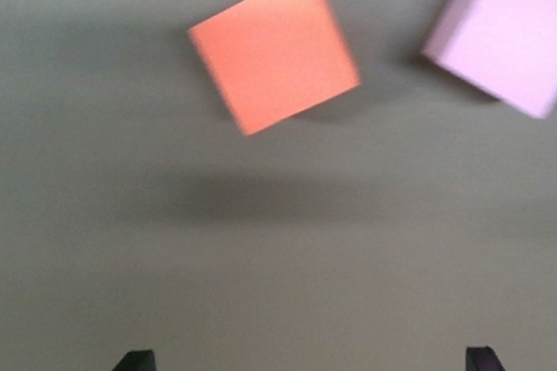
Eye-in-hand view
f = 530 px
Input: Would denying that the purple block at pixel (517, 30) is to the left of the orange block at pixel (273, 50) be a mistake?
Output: No.
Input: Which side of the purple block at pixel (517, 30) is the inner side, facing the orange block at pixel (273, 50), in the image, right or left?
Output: Left.
